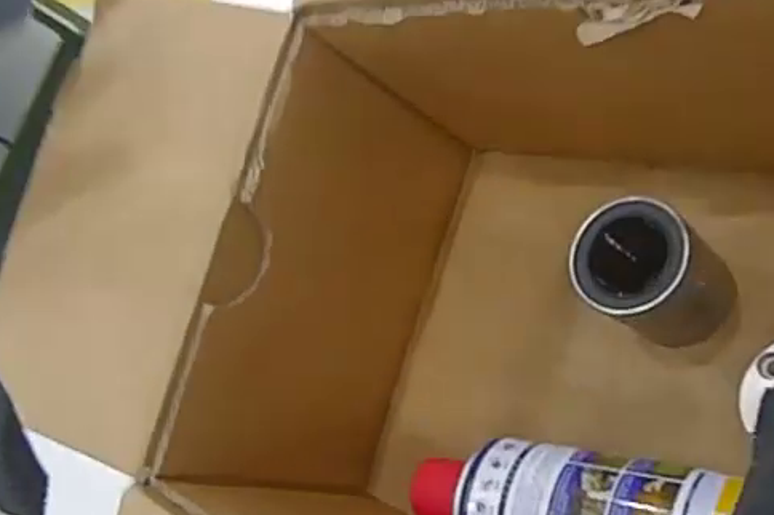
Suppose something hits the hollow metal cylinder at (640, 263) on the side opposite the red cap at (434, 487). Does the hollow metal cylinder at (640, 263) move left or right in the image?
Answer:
Left
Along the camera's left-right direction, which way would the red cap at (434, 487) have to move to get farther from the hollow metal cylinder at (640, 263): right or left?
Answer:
Left
